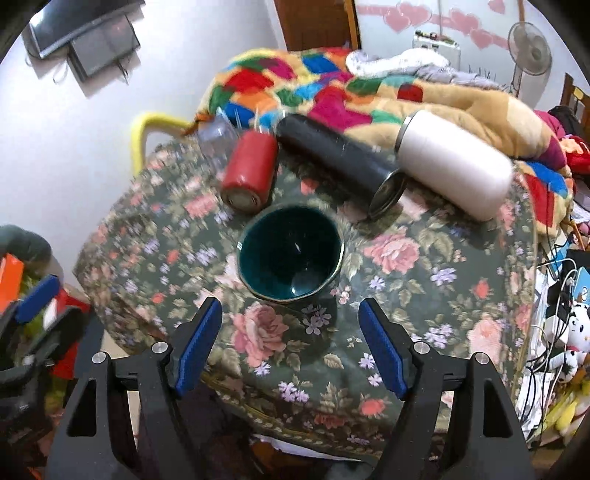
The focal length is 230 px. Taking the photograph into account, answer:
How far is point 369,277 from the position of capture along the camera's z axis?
0.693 ft

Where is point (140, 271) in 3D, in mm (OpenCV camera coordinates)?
(-226, 42, 297)

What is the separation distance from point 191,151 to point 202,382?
635mm

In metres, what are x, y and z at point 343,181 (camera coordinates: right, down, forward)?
(0.059, -0.066, 0.227)

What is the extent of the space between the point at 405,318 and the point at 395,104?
1.909 feet

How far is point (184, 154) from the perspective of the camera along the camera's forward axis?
0.626 metres

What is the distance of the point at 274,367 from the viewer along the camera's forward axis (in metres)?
0.191

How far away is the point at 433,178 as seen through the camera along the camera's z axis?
0.684ft

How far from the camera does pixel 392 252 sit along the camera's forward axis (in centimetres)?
21.7

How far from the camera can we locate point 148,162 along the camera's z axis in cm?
56.7

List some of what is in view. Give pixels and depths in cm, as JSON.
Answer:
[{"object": "dark green cup", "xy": [290, 255], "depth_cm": 19.4}, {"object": "red flask", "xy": [251, 174], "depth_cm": 25.1}]

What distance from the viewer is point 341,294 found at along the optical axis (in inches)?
8.30

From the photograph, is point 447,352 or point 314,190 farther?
point 314,190

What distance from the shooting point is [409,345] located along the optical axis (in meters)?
0.073

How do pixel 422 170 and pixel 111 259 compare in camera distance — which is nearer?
pixel 422 170

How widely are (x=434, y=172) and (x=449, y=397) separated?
0.745 feet

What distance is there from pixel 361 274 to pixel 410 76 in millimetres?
714
